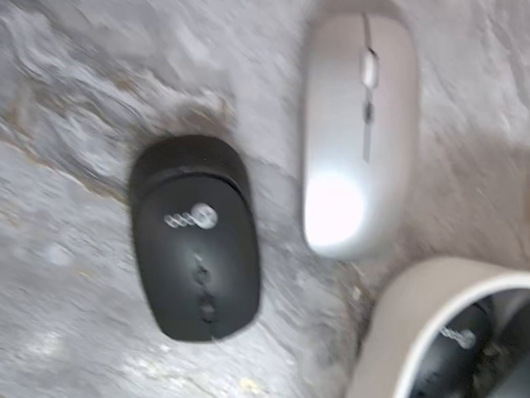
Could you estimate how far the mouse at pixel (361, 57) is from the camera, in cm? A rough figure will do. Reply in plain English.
From where the picture was taken, the mouse at pixel (361, 57) is about 19cm away.
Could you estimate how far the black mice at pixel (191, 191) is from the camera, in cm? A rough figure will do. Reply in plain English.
From where the picture was taken, the black mice at pixel (191, 191) is about 18cm away.
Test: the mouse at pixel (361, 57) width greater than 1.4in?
Yes
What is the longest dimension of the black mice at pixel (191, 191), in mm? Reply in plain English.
The longest side of the black mice at pixel (191, 191) is approximately 94mm.
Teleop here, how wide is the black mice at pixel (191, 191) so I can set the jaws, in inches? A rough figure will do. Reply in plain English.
For the black mice at pixel (191, 191), the width is 2in.
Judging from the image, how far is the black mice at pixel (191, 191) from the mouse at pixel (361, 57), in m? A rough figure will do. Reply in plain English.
A string stretched from the black mice at pixel (191, 191) to the mouse at pixel (361, 57) would measure 0.09m.
